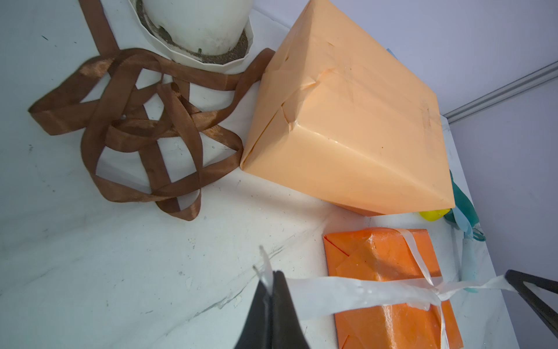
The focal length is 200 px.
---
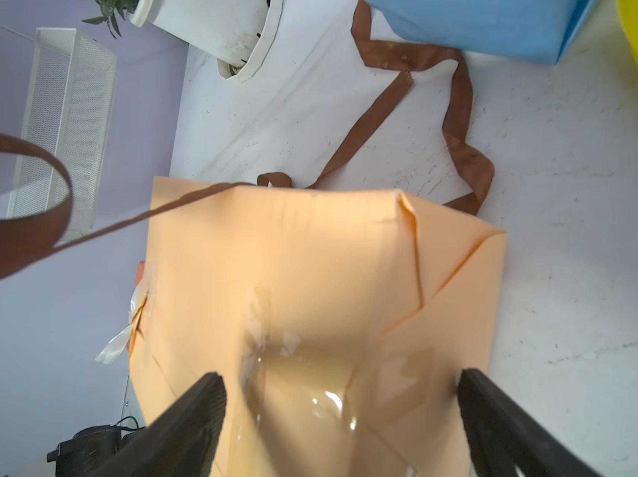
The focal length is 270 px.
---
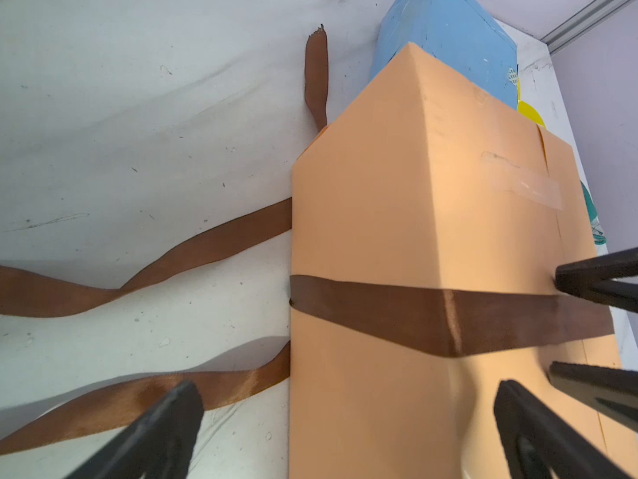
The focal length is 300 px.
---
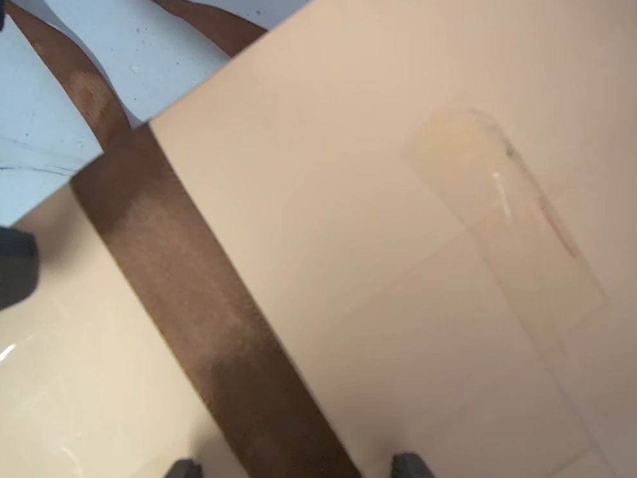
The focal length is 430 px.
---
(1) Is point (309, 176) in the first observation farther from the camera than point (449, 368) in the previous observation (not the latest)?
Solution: yes
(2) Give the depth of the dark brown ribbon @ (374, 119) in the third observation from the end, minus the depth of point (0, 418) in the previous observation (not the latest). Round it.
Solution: 9 centimeters
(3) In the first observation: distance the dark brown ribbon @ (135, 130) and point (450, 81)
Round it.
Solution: ~78 centimeters
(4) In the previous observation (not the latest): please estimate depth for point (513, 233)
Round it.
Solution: ~13 centimeters
